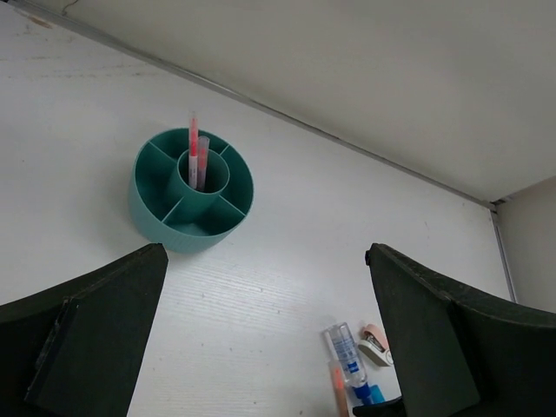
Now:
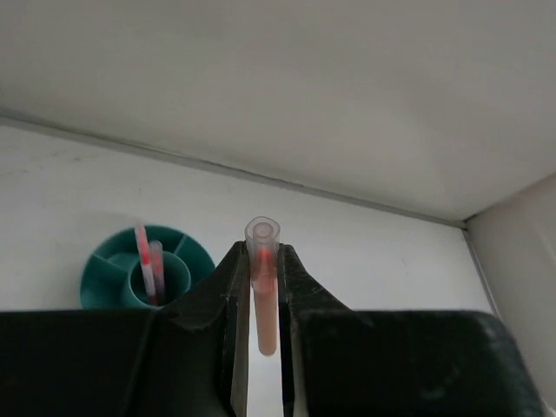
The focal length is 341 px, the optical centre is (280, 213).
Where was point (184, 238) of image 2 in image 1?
[228, 147]
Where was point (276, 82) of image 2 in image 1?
[329, 20]
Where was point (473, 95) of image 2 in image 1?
[523, 57]
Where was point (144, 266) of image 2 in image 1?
[191, 157]
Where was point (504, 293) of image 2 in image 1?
[524, 279]
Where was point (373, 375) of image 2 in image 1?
on the gripper
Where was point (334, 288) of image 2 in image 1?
[355, 234]
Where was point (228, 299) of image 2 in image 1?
on the gripper
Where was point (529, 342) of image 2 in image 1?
hidden
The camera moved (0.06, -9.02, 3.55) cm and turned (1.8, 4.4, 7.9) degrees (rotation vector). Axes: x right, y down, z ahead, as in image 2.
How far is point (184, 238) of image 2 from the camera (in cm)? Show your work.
In image 1: (228, 147)
Lens distortion: small
Without the rotation = (228, 147) rotated by (-1.8, -4.4, -7.9) degrees = (193, 167)
Disparity in y = 167 − 238 = -71 px
Pixels from centre = 167 − 213 = -46 px
Depth = (focal length × move down − pixels from centre × move ahead) / disparity = (341 × (-9.02) − (-46) × 3.55) / (-71) = (-3075.82 − (-163.3)) / (-71) = -2912.52 / (-71) = 41.0 cm
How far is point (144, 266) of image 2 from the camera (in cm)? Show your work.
In image 1: (191, 157)
Lens distortion: small
Without the rotation = (191, 157) rotated by (-1.8, -4.4, -7.9) degrees = (157, 182)
Disparity in y = 182 − 266 = -84 px
Pixels from centre = 182 − 213 = -31 px
Depth = (focal length × move down − pixels from centre × move ahead) / disparity = (341 × (-9.02) − (-31) × 3.55) / (-84) = (-3075.82 − (-110.05)) / (-84) = -2965.77 / (-84) = 35.3 cm
